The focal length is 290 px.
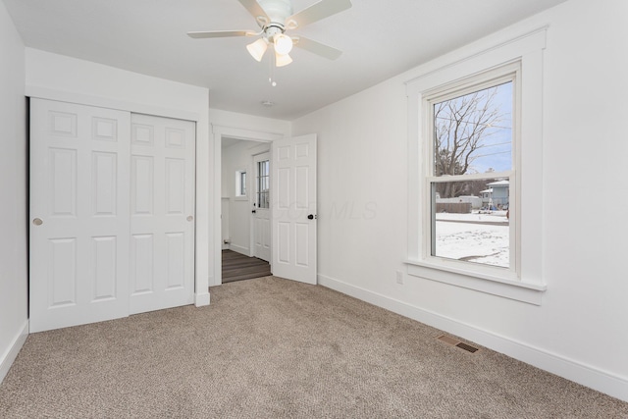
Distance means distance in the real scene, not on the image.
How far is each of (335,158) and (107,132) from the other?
2.56 metres

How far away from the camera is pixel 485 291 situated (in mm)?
2387

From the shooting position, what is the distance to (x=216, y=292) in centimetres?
379

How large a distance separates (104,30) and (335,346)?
307cm

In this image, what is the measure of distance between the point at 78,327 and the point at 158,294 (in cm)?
70

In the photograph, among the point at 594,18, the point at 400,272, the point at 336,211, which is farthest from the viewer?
the point at 336,211

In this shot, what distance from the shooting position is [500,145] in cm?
239

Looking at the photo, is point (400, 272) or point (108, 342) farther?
point (400, 272)

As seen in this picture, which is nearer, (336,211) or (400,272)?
(400,272)

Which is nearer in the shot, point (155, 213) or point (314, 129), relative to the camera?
point (155, 213)

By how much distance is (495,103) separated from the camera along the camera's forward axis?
8.02 feet

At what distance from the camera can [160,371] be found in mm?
2027

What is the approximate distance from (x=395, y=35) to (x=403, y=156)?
113 centimetres

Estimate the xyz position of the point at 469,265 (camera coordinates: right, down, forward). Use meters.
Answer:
(1.37, 0.49, 2.59)

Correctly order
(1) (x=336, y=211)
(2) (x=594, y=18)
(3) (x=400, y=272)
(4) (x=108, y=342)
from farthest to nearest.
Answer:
(1) (x=336, y=211) → (3) (x=400, y=272) → (4) (x=108, y=342) → (2) (x=594, y=18)

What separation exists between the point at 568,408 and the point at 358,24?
9.18 ft

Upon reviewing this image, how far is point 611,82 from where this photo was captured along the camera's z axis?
5.90 feet

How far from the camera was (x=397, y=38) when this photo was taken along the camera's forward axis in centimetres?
239

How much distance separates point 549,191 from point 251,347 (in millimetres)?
2491

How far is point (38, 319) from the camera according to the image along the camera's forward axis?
261cm

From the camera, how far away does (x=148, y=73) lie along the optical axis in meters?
3.02

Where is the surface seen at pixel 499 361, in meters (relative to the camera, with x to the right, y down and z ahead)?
(1.36, 1.12, 2.16)

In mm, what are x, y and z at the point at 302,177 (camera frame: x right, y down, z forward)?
(-164, -472, 4281)
